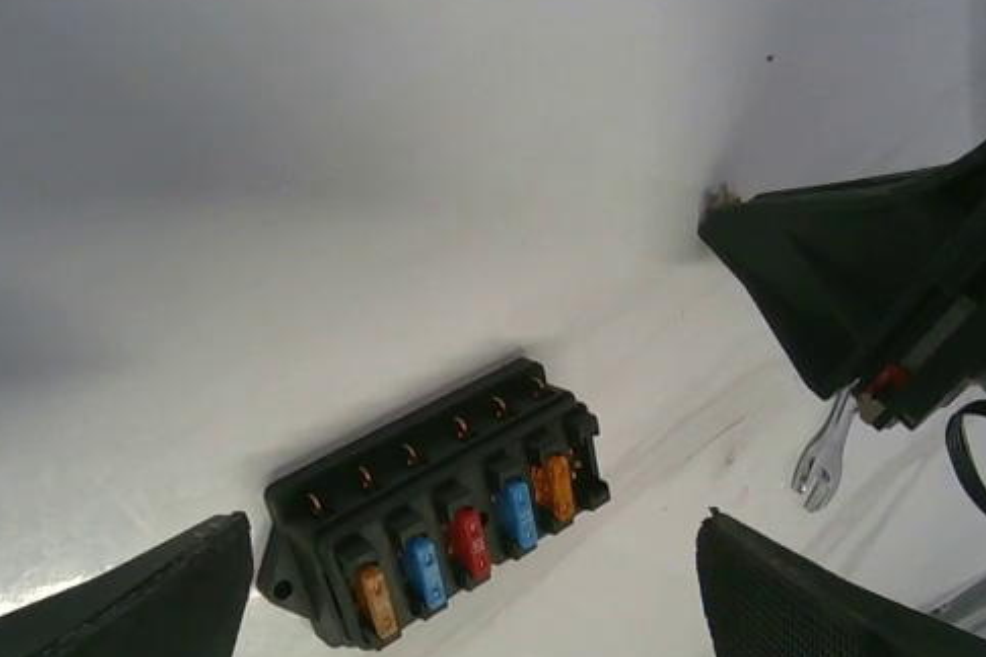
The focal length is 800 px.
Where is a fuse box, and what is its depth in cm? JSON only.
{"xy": [402, 520], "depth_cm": 20.1}
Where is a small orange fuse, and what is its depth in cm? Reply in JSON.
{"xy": [550, 479], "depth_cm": 22.3}
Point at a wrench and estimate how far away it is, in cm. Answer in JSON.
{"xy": [818, 475], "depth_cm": 37.8}
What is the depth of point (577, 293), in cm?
26.1
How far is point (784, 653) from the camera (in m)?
0.109
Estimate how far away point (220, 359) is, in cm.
19.5
